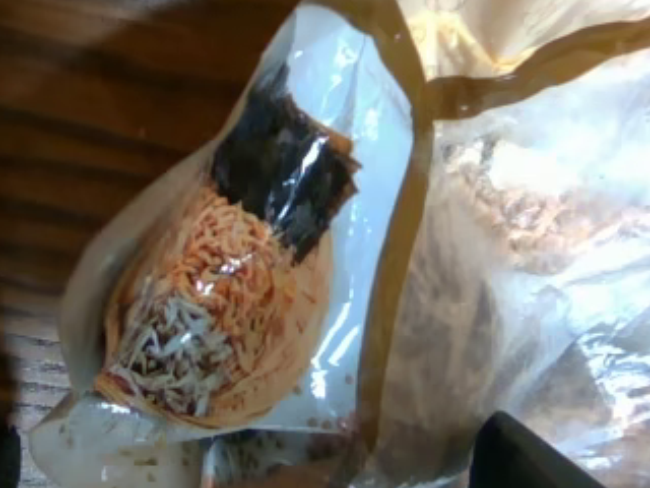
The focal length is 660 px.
How far does the packet at <586, 230> sit to either side of the jaws in cm? Leave out the unit. Use signs: + is right.
Answer:
+6.0
How far in front of the end effector tip, along its axis, is the packet at <586, 230> in cm? Leave out the unit.
Answer:
2.7
